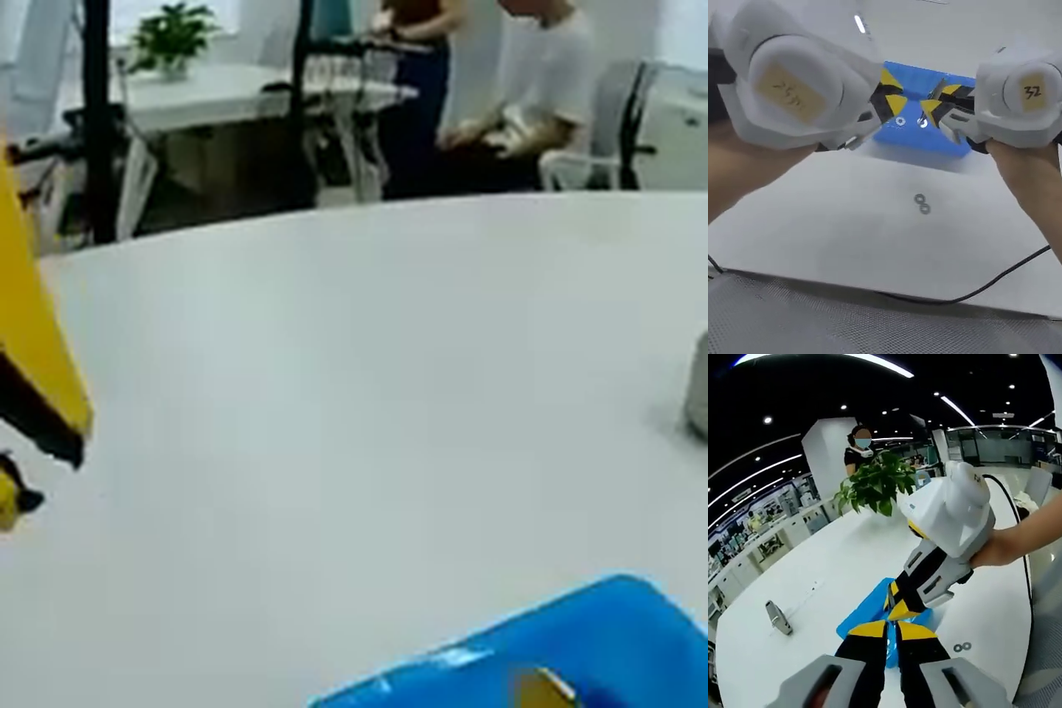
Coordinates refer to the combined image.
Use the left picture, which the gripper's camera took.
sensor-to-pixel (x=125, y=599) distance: 0.3 m
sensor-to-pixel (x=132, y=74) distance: 2.9 m
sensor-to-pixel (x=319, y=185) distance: 2.3 m
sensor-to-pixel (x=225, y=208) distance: 2.6 m
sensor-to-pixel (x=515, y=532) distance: 0.3 m
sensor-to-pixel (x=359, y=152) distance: 2.3 m
